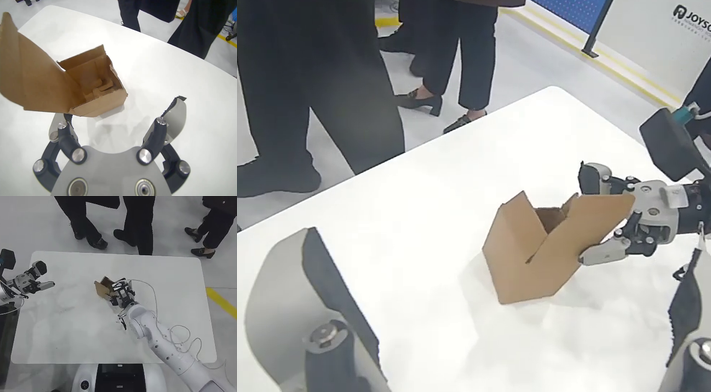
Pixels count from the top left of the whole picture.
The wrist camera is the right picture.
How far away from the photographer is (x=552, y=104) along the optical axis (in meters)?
0.808

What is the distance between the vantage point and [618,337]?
0.396m

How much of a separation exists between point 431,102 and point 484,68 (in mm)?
348

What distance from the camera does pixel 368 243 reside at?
400mm

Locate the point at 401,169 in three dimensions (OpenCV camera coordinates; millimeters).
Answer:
(-100, -36, 506)

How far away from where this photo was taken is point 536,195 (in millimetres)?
552

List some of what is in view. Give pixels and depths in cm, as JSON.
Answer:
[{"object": "carton", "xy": [527, 255], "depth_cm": 34.3}]

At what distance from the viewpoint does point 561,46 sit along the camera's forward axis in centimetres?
318.1

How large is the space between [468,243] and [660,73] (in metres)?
3.219

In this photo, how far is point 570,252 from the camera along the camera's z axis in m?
0.349

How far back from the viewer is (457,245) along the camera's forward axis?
43.4cm

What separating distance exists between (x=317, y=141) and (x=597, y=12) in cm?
276.4

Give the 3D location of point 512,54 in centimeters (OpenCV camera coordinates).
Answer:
(28.9, -105.3, 268.3)

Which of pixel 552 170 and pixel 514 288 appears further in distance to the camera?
pixel 552 170

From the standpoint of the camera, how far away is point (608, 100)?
2.603m

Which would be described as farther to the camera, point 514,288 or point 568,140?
point 568,140

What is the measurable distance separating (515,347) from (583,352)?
86 millimetres

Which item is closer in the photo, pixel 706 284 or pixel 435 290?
pixel 706 284
